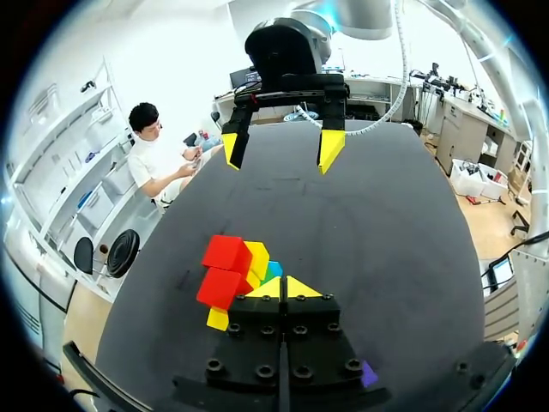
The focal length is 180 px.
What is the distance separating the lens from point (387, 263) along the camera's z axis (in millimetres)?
215

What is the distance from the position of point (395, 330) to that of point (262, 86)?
0.339m

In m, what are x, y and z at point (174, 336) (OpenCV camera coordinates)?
(-0.165, 0.193, 0.187)

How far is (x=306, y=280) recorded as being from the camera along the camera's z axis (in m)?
0.229

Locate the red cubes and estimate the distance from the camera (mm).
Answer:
(225,256), 136 mm

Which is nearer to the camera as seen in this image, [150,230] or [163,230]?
[163,230]

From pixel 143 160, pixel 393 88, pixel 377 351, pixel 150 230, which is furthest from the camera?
pixel 393 88

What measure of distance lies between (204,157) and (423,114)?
2621 millimetres

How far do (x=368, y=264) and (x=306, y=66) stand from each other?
10.19 inches

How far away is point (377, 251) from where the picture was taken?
233mm

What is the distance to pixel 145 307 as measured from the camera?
0.223m

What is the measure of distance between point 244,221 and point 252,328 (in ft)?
0.895

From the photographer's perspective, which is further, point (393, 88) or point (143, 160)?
point (393, 88)

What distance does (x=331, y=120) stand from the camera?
0.478ft

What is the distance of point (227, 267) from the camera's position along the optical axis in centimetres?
12.9

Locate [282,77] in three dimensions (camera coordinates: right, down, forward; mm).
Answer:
(0, -153, 168)

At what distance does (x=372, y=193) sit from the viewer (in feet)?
1.019

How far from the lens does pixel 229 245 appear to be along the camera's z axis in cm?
14.3
